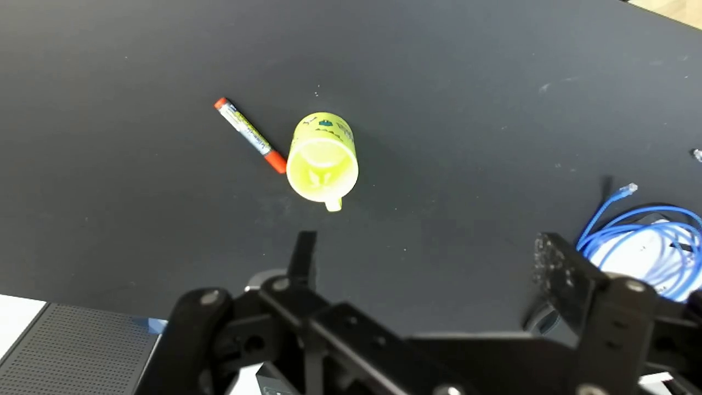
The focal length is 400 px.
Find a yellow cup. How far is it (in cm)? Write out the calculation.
Pixel: (322, 163)
Opposite edges: (314, 200), (335, 115)
Size in pixels = √((335 − 314)² + (200 − 115)²) = 88 px
Actual size ≈ 11.9 cm
Distance from the camera = focal length × actual size / size in pixels = 400 × 11.9 / 88 = 54.1 cm
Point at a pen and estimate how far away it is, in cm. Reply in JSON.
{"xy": [225, 107], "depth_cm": 52.3}
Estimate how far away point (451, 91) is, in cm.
54.2
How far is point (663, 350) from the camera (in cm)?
11.5
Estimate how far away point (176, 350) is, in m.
0.088
